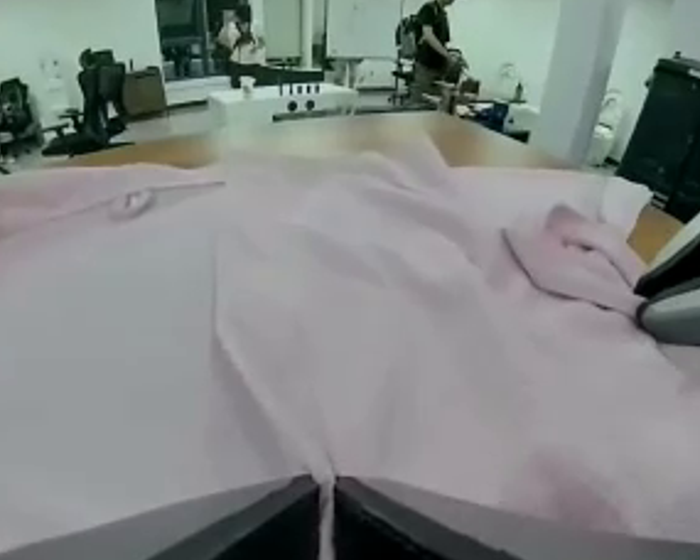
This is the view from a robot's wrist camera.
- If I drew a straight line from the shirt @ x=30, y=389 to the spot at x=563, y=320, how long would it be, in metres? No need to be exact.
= 0.26
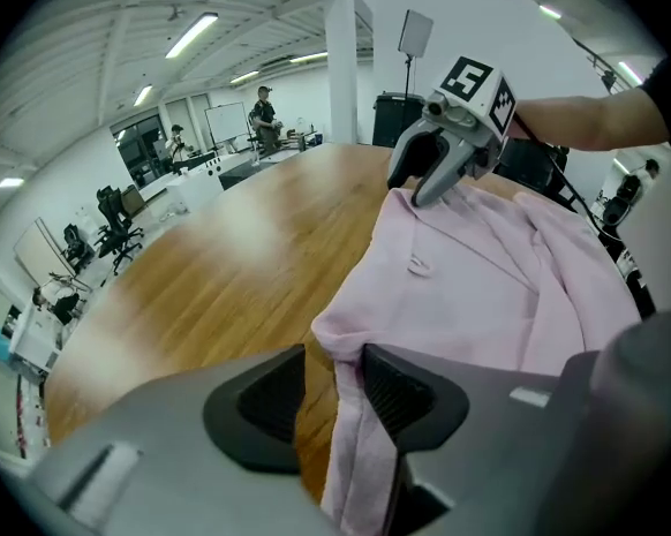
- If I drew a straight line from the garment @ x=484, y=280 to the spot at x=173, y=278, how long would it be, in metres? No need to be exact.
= 0.33
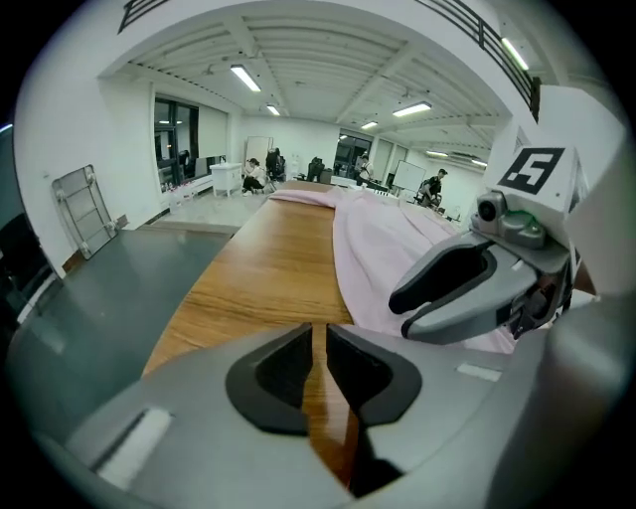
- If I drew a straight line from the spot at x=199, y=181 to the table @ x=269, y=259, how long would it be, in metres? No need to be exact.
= 4.73
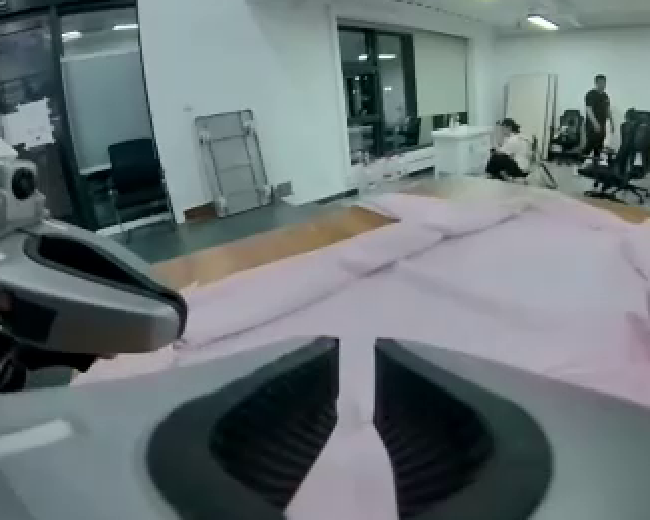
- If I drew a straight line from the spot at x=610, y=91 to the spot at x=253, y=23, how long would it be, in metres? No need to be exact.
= 6.11
